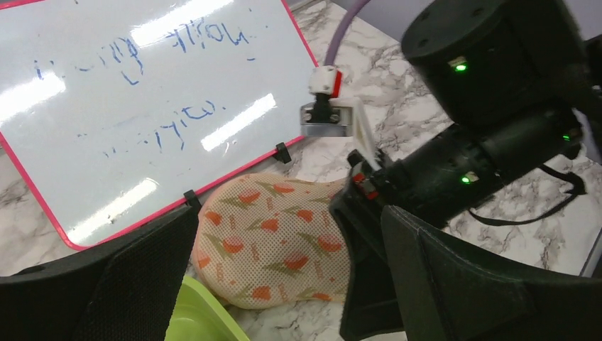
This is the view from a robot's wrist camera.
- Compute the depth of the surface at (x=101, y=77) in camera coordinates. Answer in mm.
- It's 383 millimetres away.
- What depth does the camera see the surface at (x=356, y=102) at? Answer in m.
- It's about 0.220 metres away.
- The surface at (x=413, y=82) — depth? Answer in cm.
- 61.6 centimetres, roughly.
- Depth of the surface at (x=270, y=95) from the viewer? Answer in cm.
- It's 46.9 centimetres away.
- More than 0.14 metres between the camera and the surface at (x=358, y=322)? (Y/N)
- Y
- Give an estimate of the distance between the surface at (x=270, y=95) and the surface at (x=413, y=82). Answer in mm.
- My estimate is 315 millimetres.
